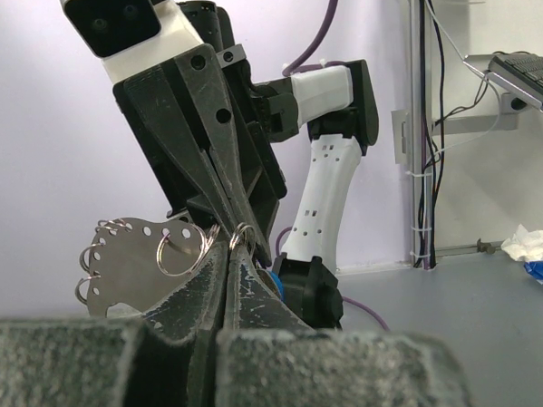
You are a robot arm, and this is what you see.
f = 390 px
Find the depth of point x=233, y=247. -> 0.138 meters
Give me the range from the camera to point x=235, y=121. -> 0.223 meters
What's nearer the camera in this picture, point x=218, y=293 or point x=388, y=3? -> Point x=218, y=293
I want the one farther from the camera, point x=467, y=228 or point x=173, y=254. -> Point x=467, y=228
